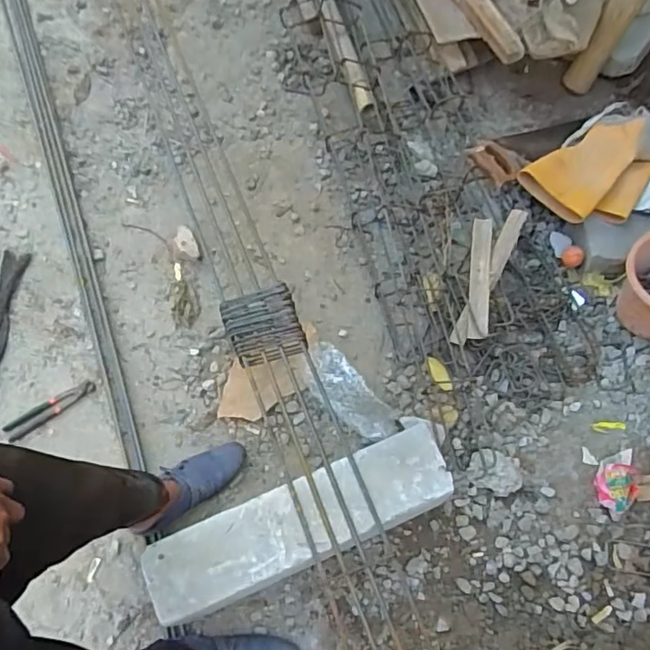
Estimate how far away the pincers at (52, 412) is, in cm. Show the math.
Opposite edges: (6, 436), (94, 382)
Real span ~ 24.7 cm
Span in the image = sqrt((94 - 6)**2 + (436 - 382)**2) = 103 px
Focal length ~ 560 px
Depth = focal length * real span / span in the image = 560 * 24.7 / 103 = 134.3 cm
